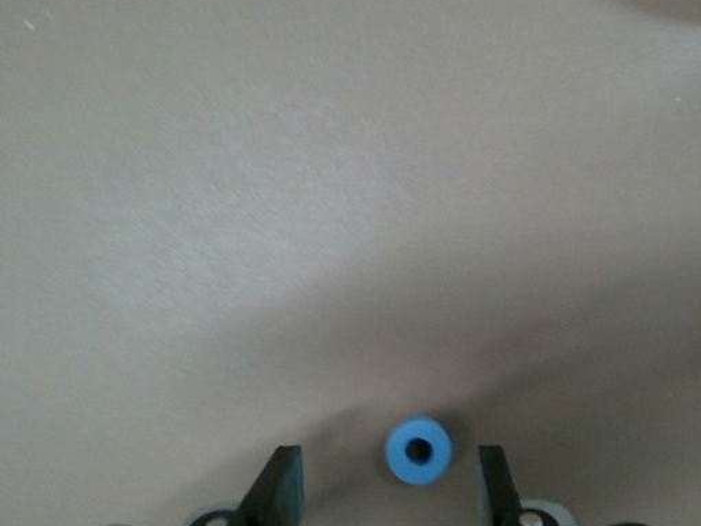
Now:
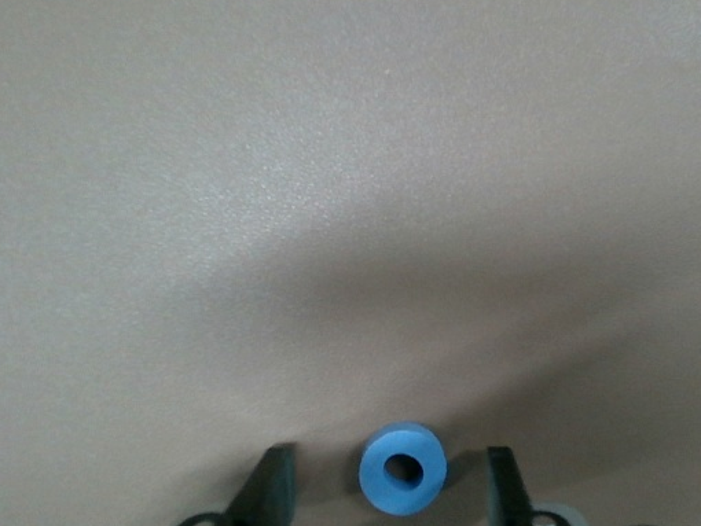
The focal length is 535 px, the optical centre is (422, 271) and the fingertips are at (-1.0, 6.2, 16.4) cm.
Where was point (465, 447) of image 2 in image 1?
[465, 433]
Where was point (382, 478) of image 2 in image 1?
[403, 456]
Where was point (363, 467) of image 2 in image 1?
[388, 447]
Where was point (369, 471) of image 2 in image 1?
[392, 451]
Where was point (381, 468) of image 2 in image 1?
[402, 448]
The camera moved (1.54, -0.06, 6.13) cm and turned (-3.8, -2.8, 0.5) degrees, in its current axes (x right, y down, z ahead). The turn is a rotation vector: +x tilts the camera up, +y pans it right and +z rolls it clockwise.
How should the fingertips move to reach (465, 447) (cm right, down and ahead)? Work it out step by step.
In image 1: (465, 433)
Lens distortion: small
With the camera's turn undone = (465, 433) rotated by (3.8, 2.8, -0.5) degrees = (492, 395)
Disparity in y = 395 - 447 = -52 px
Pixels from centre = 395 - 271 = 124 px
Depth = (focal length * move down - pixels from centre * move ahead) / disparity = (535 * (-0.06) - 124 * 6.13) / (-52) = (-32.1 - 760.12) / (-52) = -792.22 / (-52) = 15.2 cm
Right of the camera = (x - centre x) * depth / focal length = (465 - 422) * 15.2 / 535 = 1.2 cm
Down from the camera = (y - centre y) * depth / focal length = (447 - 271) * 15.2 / 535 = 5.0 cm
From the fingertips = (right, down, depth) - fingertips = (1.2, 5.0, 15.2) - (-1.0, 6.2, 16.4) = (2.2, -1.2, -1.2) cm
If I closed now, would that point be between the fingertips? maybe
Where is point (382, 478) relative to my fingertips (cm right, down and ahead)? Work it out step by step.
In image 1: (403, 456)
Lens distortion: small
With the camera's turn undone = (403, 456) rotated by (3.8, 2.8, -0.5) degrees = (431, 417)
Disparity in y = 417 - 478 = -61 px
Pixels from centre = 417 - 271 = 146 px
Depth = (focal length * move down - pixels from centre * move ahead) / disparity = (535 * (-0.06) - 146 * 6.13) / (-61) = (-32.1 - 894.98) / (-61) = -927.08 / (-61) = 15.2 cm
Right of the camera = (x - centre x) * depth / focal length = (382 - 422) * 15.2 / 535 = -1.1 cm
Down from the camera = (y - centre y) * depth / focal length = (478 - 271) * 15.2 / 535 = 5.9 cm
From the fingertips = (right, down, depth) - fingertips = (-1.1, 5.9, 15.2) - (-1.0, 6.2, 16.4) = (-0.1, -0.3, -1.2) cm
If I closed now, would that point be between the fingertips? yes
